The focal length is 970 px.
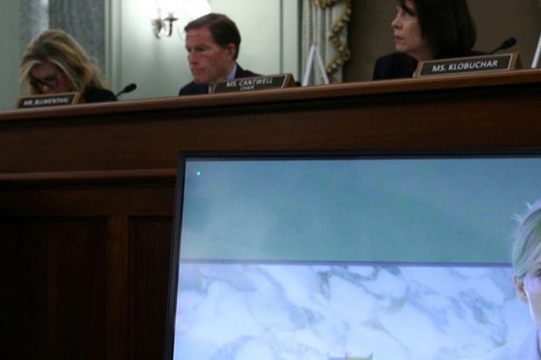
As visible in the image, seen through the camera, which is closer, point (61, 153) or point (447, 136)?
point (447, 136)

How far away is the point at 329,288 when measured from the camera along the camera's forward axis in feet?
4.28

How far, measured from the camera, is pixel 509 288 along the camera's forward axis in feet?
3.98

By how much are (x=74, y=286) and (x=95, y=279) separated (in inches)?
2.6

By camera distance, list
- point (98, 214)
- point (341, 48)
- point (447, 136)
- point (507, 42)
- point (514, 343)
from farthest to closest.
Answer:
point (341, 48), point (507, 42), point (98, 214), point (447, 136), point (514, 343)

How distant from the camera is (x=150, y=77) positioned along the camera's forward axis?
23.4 ft

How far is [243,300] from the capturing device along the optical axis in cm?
134

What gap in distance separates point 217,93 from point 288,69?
4.77 meters

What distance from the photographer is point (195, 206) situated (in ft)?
4.55

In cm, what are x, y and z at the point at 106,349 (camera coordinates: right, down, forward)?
(-37, 38, 217)

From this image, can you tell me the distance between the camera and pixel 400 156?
4.31 ft

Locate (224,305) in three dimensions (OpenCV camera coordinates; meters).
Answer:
(-0.06, 0.18, 1.35)

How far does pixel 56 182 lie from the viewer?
7.61 feet

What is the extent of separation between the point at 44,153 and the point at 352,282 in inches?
56.1

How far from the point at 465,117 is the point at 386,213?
2.14 ft

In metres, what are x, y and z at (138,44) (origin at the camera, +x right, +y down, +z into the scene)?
(-0.96, -0.99, 7.05)

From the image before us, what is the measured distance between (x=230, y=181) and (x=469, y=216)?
34 centimetres

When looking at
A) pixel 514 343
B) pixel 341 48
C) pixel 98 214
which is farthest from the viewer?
pixel 341 48

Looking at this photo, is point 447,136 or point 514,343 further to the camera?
point 447,136

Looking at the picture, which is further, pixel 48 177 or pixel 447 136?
pixel 48 177

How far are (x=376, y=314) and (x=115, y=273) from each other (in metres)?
1.03

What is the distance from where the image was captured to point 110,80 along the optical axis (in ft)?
22.3

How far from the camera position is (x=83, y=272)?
224 centimetres
